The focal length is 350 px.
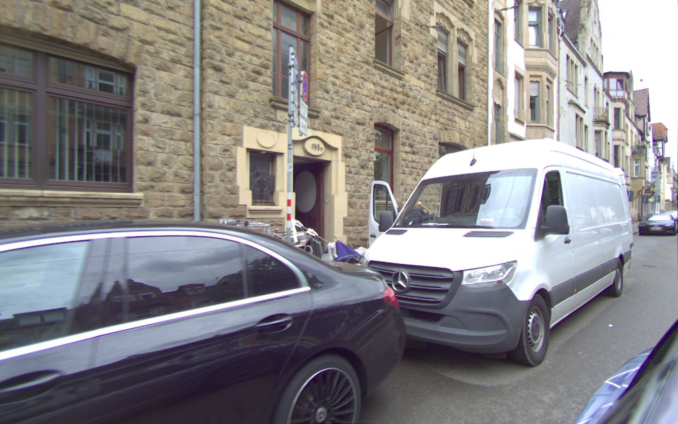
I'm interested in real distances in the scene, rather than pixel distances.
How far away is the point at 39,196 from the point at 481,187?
612cm

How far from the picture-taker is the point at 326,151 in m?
7.86

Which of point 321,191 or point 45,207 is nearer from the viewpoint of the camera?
point 45,207

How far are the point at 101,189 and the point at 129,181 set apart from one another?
380 mm

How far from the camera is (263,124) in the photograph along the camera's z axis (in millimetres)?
6599

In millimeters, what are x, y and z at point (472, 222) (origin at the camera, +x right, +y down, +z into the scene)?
(1569, 161, 3992)

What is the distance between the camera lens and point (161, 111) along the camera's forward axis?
5.61 m

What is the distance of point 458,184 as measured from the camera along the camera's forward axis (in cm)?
461

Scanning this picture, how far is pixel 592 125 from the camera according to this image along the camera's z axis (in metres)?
26.8

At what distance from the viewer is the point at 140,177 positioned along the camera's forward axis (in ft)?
17.6

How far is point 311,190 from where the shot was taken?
867cm

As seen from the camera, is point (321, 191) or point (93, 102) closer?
point (93, 102)

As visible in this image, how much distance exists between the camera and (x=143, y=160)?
5.40 metres

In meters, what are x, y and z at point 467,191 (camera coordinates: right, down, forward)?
(2.12, -0.25, 5.60)

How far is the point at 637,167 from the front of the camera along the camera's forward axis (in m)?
42.8

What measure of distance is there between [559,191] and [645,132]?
6135cm

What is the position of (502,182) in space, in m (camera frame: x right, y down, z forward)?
(2.47, -0.37, 5.16)

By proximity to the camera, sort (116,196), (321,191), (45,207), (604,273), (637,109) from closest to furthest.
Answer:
(45,207) < (116,196) < (604,273) < (321,191) < (637,109)

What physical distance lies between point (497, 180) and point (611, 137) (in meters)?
35.6

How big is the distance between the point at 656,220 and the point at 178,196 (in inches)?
1155

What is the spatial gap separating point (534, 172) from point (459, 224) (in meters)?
1.16

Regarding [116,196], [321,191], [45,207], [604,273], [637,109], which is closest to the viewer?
[45,207]

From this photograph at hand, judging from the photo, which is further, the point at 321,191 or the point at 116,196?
the point at 321,191
